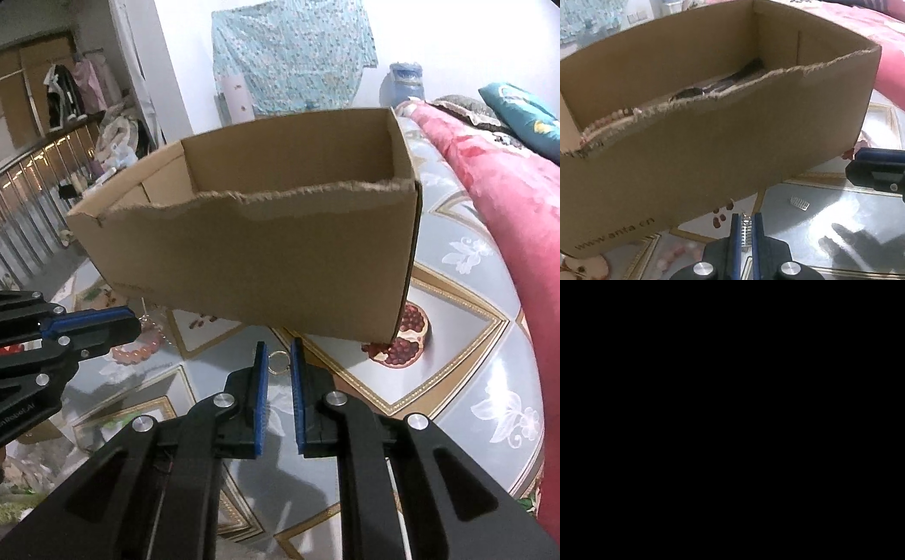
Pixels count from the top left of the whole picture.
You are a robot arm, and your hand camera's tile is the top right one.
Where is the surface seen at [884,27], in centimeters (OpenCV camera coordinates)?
(33.5, -26.3, 44.2)

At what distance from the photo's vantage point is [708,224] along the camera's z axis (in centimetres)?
19.2

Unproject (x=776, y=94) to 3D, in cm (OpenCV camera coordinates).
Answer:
(2.6, -2.8, 14.6)

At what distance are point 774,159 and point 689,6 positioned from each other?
93.3 centimetres

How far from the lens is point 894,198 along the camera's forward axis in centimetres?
18.4

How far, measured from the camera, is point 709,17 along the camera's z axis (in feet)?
0.990

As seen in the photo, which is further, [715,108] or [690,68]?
[690,68]

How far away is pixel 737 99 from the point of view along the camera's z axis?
137mm

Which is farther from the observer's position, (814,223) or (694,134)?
(814,223)

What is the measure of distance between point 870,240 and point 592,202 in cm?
20.4

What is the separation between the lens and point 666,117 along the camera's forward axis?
0.413ft

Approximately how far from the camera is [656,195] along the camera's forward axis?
0.160 m

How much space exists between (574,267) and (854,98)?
0.928ft

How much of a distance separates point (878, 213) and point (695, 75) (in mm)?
284

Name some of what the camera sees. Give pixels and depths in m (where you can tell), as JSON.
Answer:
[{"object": "box", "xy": [680, 146], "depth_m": 0.142}, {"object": "counter", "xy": [858, 226], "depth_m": 0.171}, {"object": "metal clip", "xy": [745, 233]}]

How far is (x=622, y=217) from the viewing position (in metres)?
0.160

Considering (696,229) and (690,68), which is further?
(690,68)

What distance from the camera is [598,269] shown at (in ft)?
0.548
